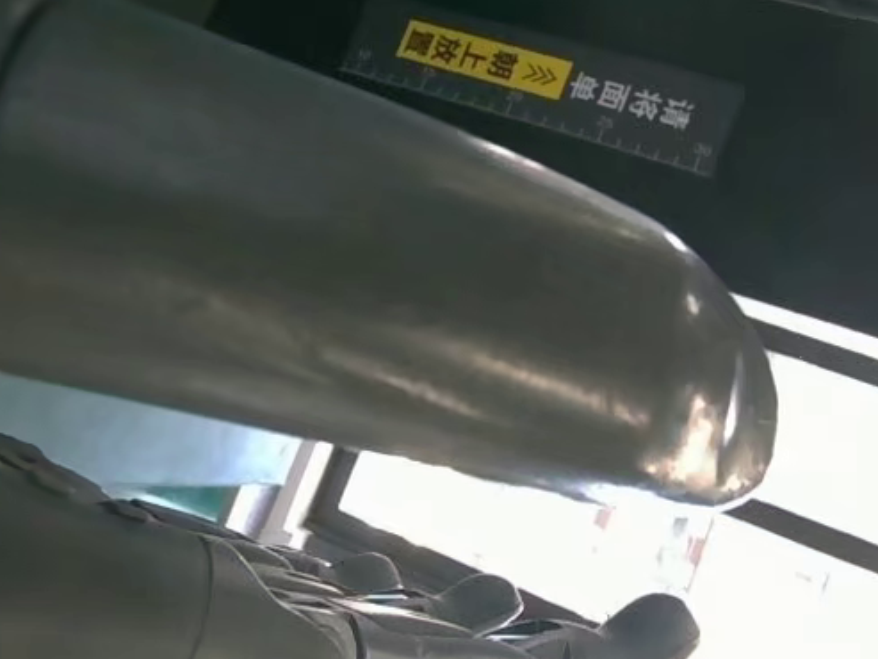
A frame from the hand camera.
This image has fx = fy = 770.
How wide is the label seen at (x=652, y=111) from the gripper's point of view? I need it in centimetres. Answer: 4.5 centimetres
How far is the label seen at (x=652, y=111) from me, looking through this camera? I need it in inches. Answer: 14.3 inches
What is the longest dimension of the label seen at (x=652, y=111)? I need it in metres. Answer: 0.197 metres
